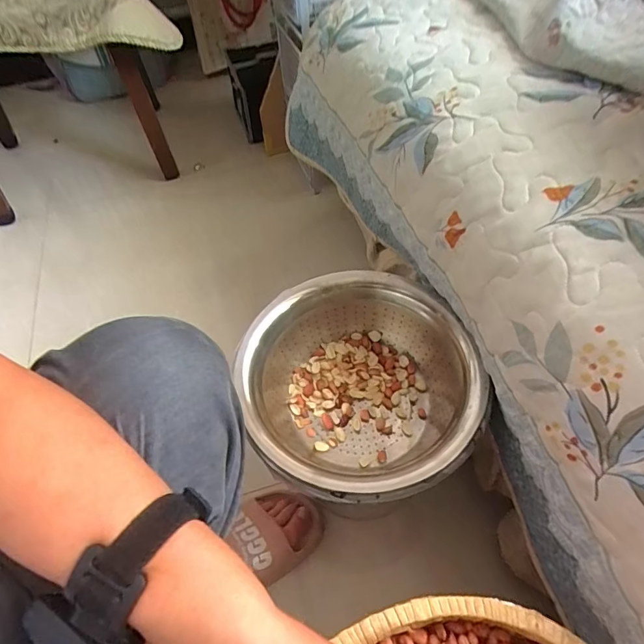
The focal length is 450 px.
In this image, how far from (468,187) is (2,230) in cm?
113.7

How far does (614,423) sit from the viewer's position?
0.985ft

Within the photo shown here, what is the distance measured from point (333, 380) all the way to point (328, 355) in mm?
34

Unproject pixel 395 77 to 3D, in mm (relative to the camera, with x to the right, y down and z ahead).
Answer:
(87, -287, 528)

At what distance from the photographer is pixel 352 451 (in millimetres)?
514

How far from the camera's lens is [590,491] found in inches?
12.77

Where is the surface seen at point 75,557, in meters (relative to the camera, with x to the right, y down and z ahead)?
(-0.124, 0.118, 0.226)

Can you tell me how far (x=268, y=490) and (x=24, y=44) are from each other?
0.92m

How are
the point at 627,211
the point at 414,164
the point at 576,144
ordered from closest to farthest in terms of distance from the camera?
1. the point at 627,211
2. the point at 576,144
3. the point at 414,164

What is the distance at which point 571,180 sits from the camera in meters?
0.37

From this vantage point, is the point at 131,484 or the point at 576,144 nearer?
the point at 131,484

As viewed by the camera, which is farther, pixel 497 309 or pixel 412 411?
pixel 412 411

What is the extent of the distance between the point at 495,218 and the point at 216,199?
0.90 m

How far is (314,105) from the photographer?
701mm

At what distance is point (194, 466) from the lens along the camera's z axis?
12.67 inches

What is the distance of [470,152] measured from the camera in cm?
43.0

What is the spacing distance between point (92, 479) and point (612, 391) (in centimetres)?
32.3

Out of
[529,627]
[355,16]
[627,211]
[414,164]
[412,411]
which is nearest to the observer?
[529,627]

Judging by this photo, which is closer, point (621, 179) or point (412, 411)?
point (621, 179)

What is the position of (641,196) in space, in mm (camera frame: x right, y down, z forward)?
(245, -96, 345)

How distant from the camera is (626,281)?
0.31 m

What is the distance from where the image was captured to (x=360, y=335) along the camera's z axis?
1.956ft
